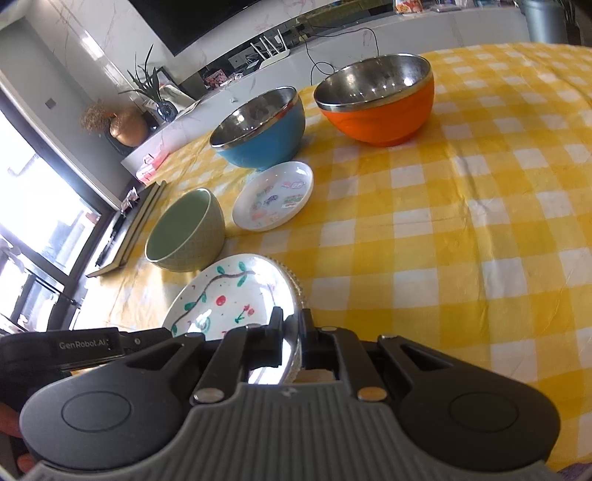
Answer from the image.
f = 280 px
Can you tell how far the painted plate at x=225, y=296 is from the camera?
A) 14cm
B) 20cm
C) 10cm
B) 20cm
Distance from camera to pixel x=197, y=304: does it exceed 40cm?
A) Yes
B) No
B) No
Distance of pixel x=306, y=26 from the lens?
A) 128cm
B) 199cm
A) 128cm
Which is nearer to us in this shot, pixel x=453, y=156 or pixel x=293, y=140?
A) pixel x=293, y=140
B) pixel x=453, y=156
B) pixel x=453, y=156
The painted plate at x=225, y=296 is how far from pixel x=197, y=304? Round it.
3cm
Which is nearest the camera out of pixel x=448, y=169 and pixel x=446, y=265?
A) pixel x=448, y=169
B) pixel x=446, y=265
B) pixel x=446, y=265
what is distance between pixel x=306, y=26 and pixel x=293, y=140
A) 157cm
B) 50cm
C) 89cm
A) 157cm
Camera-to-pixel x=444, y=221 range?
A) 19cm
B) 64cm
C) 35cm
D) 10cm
A) 19cm
